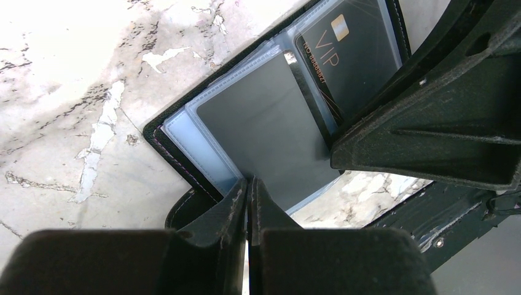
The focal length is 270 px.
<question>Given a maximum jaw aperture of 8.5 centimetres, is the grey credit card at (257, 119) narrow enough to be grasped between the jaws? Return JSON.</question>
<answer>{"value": true}</answer>
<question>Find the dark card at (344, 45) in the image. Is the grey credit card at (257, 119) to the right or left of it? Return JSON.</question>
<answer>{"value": "left"}</answer>
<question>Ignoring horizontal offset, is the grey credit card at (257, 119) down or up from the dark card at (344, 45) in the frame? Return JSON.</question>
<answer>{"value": "down"}</answer>
